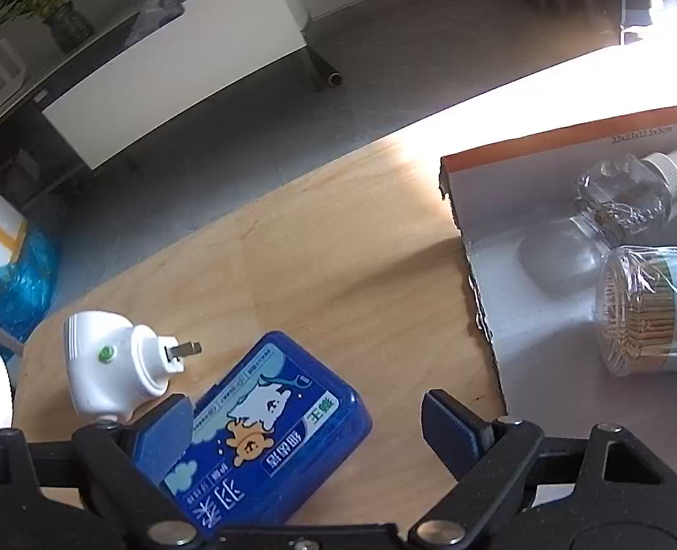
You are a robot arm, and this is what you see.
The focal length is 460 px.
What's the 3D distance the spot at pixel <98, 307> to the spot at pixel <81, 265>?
Close to 939 mm.

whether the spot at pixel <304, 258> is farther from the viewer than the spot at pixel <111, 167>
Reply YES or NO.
NO

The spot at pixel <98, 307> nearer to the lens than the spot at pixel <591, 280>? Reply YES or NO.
NO

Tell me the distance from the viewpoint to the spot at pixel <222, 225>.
Approximately 328 mm.

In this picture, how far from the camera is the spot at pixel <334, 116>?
1095 mm or so.

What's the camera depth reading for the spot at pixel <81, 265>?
That's 1113 mm.

